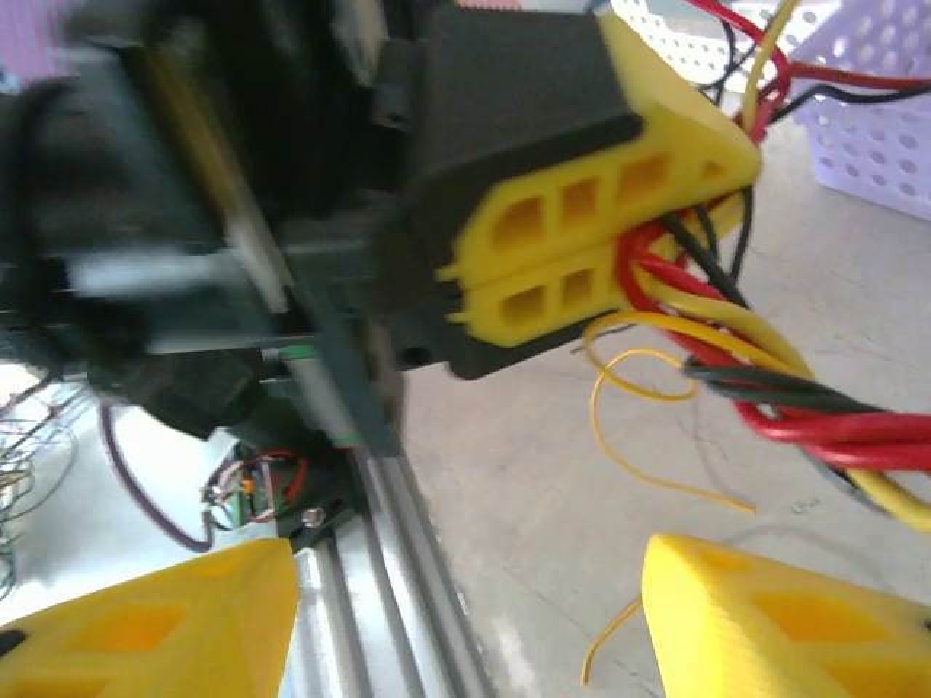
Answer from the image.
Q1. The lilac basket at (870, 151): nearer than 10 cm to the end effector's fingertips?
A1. no

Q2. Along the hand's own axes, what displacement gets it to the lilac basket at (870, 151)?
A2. right: 19.9 cm, up: 3.8 cm and forward: 22.5 cm

